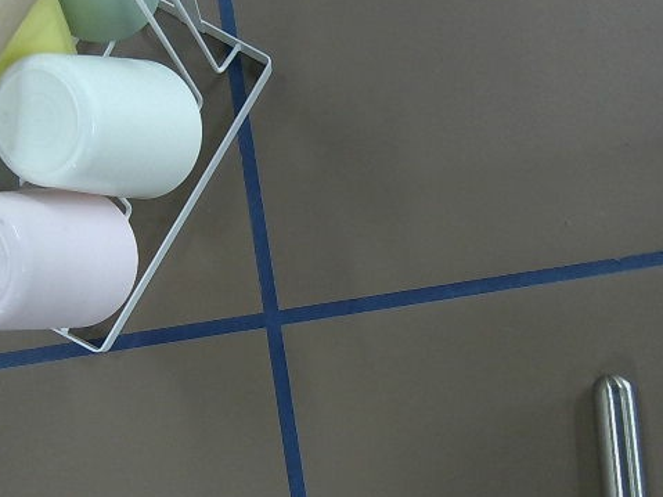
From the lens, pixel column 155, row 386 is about 41 cm away.
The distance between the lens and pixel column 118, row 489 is 40 cm.
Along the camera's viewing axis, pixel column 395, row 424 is 41 cm out.
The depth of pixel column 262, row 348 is 42 cm.
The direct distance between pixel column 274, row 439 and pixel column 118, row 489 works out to 10 cm.
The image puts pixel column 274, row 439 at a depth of 41 cm.
